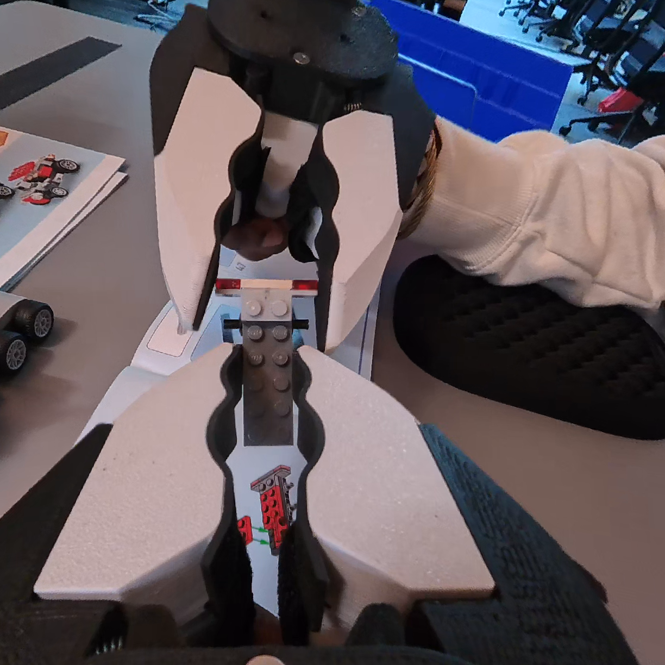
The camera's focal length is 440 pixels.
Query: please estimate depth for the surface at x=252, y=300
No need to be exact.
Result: around 5in
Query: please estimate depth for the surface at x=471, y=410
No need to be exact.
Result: around 10in
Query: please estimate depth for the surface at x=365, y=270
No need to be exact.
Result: around 6in
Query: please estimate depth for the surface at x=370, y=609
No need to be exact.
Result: around 2in
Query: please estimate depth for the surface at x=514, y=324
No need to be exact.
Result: around 12in
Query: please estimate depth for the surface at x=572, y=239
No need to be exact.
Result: around 12in
